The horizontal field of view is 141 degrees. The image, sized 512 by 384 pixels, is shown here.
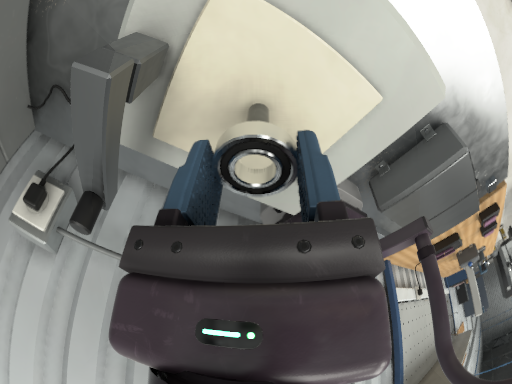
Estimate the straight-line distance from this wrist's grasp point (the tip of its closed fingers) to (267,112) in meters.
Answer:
0.05

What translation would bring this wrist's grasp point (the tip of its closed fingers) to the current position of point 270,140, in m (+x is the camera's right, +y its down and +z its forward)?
(0.007, -0.005, -0.026)

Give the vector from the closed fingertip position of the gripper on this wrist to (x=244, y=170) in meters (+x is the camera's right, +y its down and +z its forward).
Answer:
(-0.008, 0.007, 0.006)

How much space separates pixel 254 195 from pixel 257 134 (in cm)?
4.9

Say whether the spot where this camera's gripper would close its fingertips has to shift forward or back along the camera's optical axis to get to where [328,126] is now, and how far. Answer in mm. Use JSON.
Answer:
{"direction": "forward", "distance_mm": 45}

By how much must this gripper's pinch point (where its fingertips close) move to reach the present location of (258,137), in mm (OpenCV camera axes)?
(1, -6, -27)

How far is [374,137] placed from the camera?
188 millimetres

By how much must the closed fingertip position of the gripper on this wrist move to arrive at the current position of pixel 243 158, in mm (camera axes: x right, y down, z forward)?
(-13, -13, 82)

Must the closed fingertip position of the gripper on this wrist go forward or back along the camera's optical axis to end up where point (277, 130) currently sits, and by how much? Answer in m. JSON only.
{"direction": "back", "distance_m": 0.020}

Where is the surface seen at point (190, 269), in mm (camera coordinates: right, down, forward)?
(-21, 25, 62)

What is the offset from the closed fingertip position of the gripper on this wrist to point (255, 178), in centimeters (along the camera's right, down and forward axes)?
(0.0, 1.3, 0.5)

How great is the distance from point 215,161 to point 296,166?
4.6cm

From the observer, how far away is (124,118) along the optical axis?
17.9cm

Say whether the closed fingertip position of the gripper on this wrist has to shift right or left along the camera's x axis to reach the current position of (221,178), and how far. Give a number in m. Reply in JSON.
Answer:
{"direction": "left", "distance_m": 0.022}

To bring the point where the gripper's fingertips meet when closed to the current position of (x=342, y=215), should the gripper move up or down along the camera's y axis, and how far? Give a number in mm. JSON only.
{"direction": "down", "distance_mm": 30}

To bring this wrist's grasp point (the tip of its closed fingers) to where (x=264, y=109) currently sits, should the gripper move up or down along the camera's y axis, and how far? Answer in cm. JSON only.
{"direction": "up", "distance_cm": 4.4}

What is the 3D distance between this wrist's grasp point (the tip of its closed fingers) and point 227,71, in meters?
0.07

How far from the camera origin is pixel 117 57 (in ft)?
0.27

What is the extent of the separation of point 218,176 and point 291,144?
48mm

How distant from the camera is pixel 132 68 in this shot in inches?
3.65
